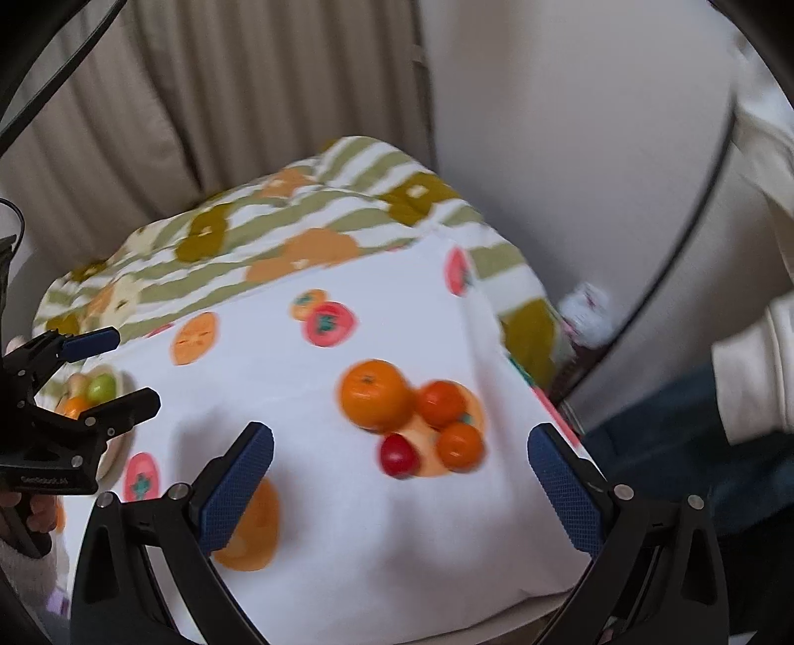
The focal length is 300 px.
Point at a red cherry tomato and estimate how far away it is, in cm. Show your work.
Location: (397, 454)
Edge pixels: (378, 455), (420, 455)
Span in the image = 420 - 378 = 42 px
Actual span ~ 3.1 cm
Distance from the camera = focal length * actual span / span in the image = 300 * 3.1 / 42 = 22.1 cm
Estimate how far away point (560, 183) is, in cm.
59.9
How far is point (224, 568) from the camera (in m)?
0.176
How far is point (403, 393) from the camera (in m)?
0.232
